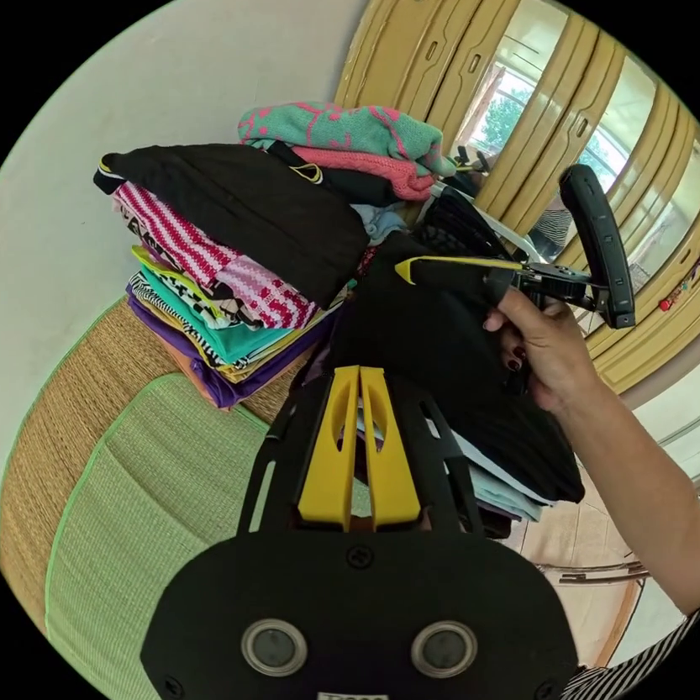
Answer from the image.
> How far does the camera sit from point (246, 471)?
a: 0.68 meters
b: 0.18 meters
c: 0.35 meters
c
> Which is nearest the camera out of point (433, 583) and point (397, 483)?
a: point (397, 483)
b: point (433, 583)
b
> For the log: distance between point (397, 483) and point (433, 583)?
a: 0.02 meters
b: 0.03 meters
b
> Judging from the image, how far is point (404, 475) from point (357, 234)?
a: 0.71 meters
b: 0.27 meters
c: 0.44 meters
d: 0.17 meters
c
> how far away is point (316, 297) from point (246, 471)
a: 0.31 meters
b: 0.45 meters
a
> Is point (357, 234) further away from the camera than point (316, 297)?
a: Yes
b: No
a
